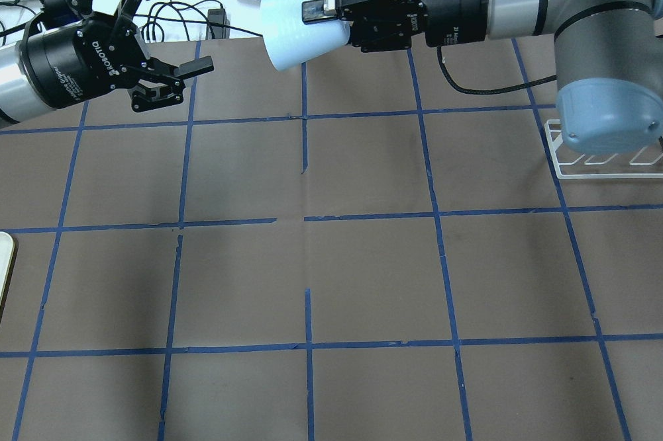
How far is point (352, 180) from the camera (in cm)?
91.1
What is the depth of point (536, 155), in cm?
90.8
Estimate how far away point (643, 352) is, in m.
0.751
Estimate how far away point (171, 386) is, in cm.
77.1
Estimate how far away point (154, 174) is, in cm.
94.8
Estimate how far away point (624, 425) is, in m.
0.715
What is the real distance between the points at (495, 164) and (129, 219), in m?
0.725
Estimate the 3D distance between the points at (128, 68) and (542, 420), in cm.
76.7
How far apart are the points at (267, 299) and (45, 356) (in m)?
0.397
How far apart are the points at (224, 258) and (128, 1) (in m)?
0.505
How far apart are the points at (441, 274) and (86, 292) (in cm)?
64.5
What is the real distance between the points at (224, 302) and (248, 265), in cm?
8.0
